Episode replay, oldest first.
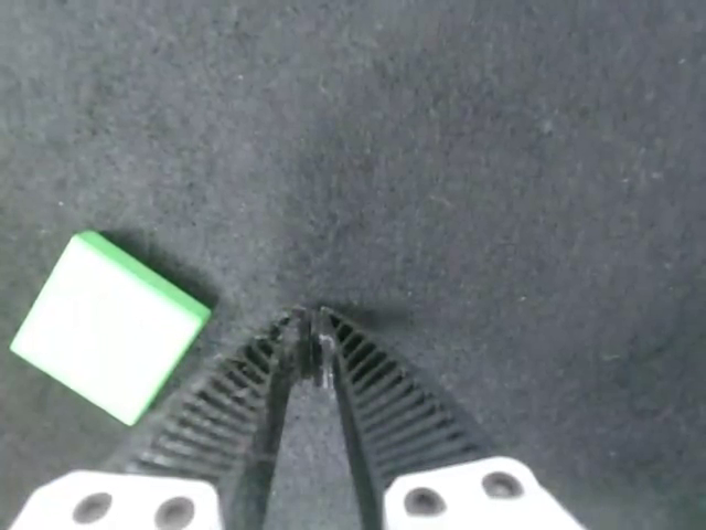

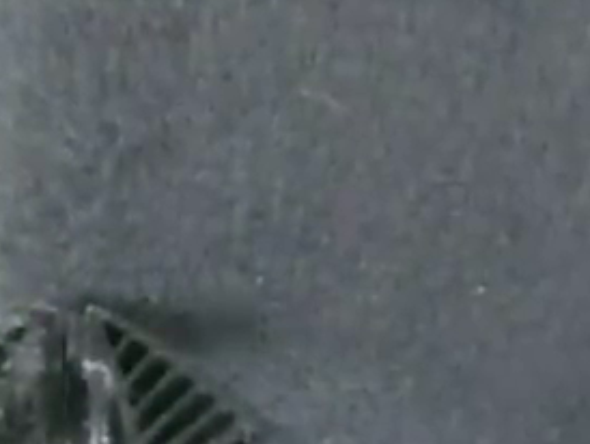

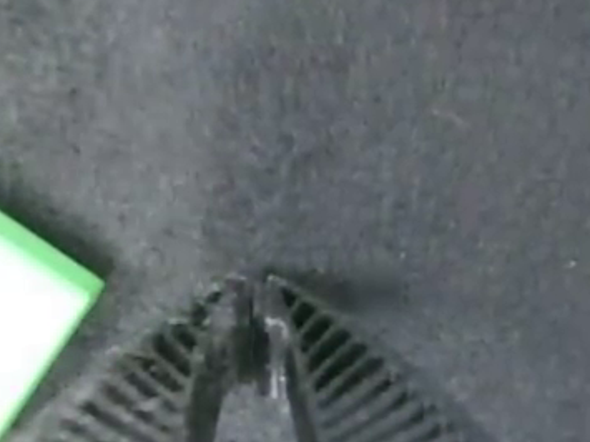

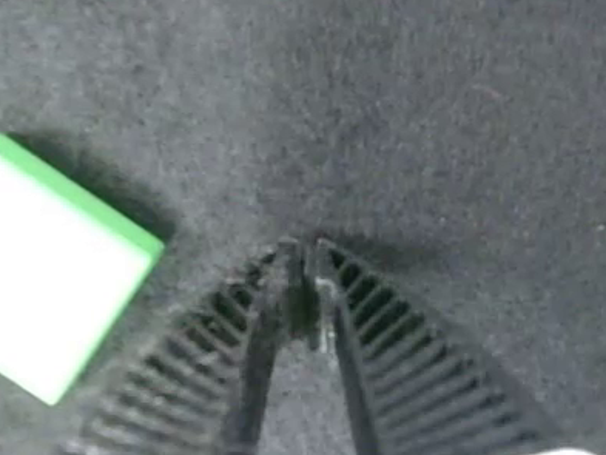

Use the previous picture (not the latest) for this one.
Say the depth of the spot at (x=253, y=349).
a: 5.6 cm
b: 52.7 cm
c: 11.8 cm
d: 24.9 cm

c

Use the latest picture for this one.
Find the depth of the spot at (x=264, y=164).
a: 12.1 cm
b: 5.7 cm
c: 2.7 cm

a

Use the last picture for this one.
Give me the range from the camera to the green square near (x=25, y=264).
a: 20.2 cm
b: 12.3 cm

b

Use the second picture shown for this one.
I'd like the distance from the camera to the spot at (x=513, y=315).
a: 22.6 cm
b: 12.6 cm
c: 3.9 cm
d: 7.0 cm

b

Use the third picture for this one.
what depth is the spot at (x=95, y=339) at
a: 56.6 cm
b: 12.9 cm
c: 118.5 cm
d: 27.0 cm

b

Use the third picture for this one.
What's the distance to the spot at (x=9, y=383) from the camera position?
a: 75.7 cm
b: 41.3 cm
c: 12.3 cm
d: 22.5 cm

c

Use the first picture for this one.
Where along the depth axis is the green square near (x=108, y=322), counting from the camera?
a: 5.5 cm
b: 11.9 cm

b

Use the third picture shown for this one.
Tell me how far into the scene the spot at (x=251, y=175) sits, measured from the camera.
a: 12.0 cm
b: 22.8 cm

a

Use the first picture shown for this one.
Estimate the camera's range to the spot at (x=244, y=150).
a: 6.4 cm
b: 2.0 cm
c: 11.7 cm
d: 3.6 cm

c

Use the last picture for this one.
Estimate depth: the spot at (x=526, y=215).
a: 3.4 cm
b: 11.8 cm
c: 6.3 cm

b

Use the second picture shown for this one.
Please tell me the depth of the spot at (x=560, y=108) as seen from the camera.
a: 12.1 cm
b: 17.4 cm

a

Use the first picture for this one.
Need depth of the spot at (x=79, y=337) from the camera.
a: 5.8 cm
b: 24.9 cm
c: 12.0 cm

c

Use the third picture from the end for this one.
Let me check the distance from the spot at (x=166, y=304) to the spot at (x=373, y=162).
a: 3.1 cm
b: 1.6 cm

a

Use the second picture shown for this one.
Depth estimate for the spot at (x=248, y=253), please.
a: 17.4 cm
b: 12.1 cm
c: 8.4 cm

b

